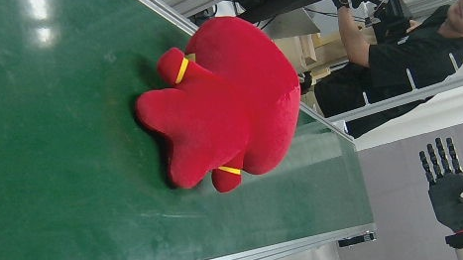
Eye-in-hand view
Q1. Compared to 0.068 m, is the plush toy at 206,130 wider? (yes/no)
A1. yes

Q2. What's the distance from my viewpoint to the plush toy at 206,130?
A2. 0.391 m

